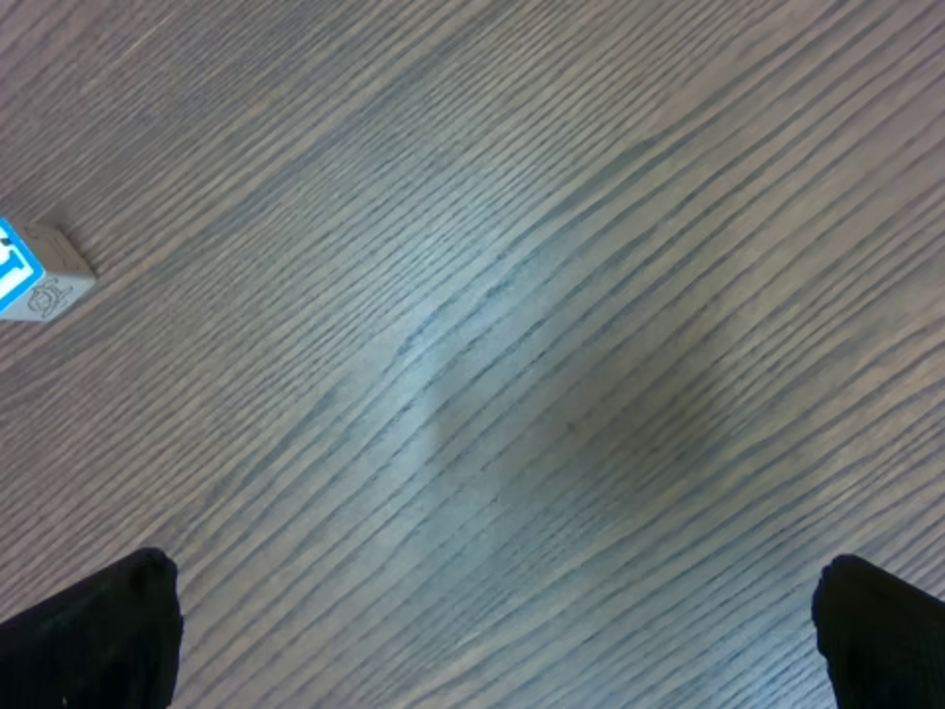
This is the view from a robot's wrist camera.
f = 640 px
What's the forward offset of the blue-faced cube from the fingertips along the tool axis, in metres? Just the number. 0.166
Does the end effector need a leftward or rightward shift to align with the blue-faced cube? left
